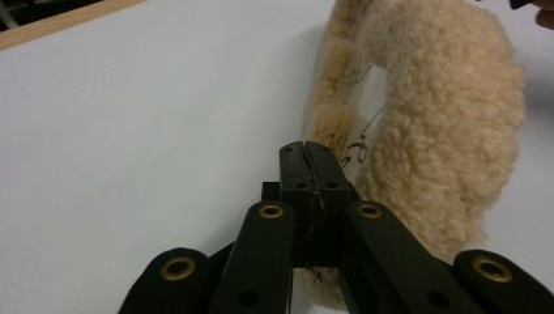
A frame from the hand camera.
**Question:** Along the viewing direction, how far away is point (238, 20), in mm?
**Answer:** Approximately 340 millimeters.

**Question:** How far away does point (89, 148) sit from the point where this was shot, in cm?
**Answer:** I'd estimate 20.8 centimeters.

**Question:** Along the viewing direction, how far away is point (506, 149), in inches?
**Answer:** Roughly 3.4 inches.

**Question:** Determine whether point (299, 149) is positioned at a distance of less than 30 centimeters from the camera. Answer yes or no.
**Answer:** yes

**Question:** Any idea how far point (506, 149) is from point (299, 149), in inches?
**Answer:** Around 2.7 inches.

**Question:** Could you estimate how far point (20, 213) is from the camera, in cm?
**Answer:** Its depth is about 17.4 centimeters.

